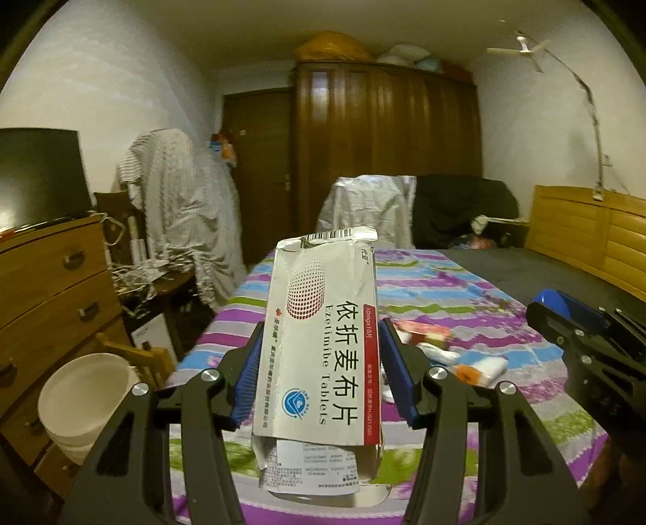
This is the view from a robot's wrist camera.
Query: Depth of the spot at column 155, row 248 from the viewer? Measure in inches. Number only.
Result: 46.1
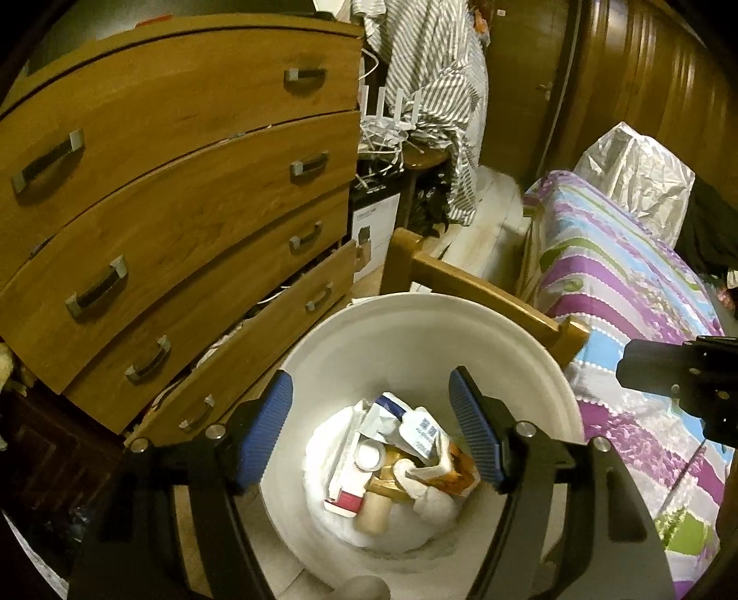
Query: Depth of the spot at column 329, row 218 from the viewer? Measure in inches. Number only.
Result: 27.3
